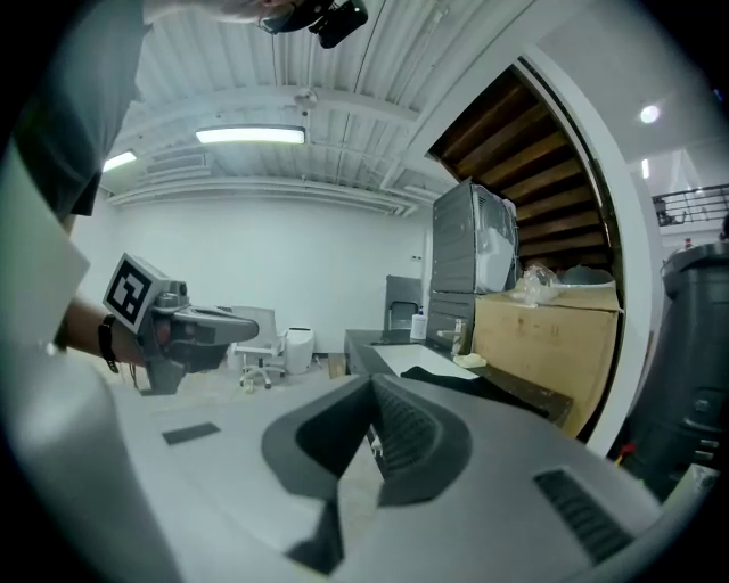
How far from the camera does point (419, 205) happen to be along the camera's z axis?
2.56m

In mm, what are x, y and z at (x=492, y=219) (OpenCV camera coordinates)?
(887, -513, 1044)

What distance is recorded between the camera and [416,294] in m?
2.87

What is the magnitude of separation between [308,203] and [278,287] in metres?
1.43

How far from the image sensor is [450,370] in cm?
58.1

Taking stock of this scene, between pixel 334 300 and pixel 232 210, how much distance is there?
2.24m

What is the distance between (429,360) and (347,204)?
2.60 metres

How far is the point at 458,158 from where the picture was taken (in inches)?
60.89

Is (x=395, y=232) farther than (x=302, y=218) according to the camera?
Yes

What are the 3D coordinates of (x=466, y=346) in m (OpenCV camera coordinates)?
(0.449, 0.271, 0.724)

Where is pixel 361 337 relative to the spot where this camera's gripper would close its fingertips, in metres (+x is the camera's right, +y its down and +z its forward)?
(-0.045, 0.216, 0.821)

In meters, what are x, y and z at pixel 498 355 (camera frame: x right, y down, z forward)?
(0.498, 0.261, 0.554)

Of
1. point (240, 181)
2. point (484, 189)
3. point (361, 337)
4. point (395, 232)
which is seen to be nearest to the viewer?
point (361, 337)

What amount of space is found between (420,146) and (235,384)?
3.17 m

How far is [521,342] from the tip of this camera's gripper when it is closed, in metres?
0.64

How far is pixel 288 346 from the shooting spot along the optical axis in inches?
73.73

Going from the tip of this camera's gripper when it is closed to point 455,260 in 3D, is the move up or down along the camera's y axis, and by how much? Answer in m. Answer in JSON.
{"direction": "up", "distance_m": 0.269}

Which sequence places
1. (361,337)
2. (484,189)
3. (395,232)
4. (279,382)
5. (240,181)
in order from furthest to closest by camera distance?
(395,232) → (240,181) → (279,382) → (484,189) → (361,337)

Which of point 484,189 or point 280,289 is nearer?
point 484,189

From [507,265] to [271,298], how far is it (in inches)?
109.51

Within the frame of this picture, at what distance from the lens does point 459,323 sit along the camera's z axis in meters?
0.72

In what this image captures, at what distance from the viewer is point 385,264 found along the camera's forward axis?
2.85 m

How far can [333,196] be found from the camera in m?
2.46

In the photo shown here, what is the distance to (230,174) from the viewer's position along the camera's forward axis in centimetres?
200.2

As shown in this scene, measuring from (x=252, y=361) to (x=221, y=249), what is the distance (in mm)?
1783

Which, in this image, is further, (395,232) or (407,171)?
(395,232)

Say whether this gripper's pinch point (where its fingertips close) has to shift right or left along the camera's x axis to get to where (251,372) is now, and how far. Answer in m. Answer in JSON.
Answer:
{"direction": "left", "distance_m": 1.291}
